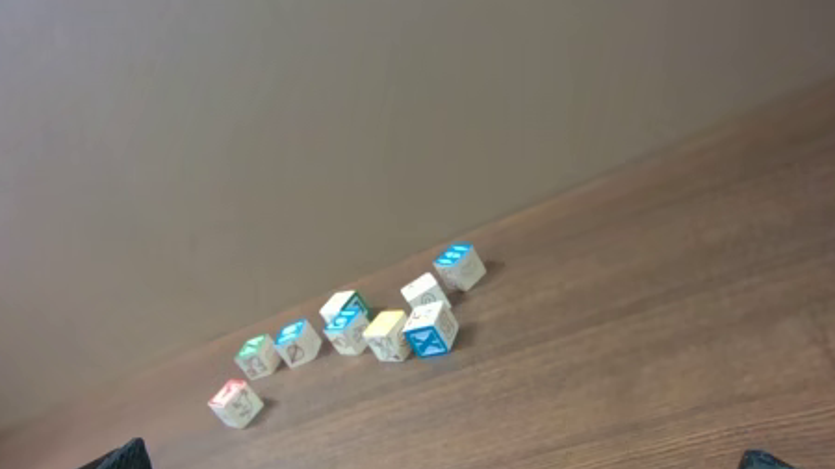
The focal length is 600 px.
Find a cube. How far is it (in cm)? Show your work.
Location: (433, 327)
Edge pixels: (419, 306), (442, 352)
Apparent span = sqrt((442 - 419)**2 + (352 - 306)**2) = 51 px
Physical span ~ 4.1 cm
Depth = focal length * physical span / apparent span = 600 * 4.1 / 51 = 48.2 cm
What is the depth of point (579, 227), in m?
0.540
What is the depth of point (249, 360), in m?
0.594
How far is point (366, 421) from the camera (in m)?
0.446
